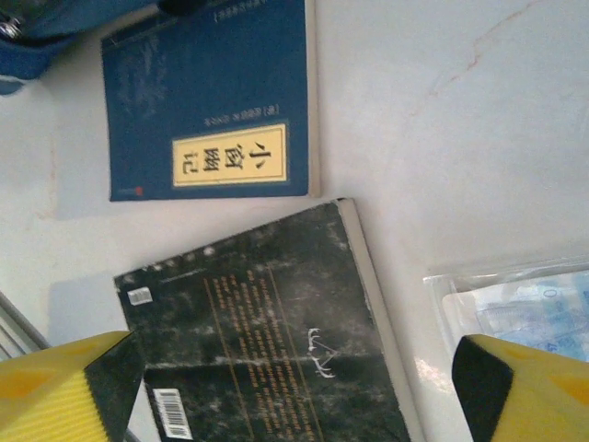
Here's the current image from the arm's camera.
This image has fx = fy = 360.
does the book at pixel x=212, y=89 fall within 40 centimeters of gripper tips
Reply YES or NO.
YES

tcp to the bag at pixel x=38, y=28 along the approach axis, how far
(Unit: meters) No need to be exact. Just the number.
0.22

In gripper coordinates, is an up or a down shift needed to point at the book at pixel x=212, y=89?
up

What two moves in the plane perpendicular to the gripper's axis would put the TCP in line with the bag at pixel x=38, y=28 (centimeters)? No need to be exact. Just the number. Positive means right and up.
-18, 8

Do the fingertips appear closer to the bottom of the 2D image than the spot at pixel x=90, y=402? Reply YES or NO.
NO

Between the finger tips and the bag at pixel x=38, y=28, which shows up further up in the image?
the bag at pixel x=38, y=28

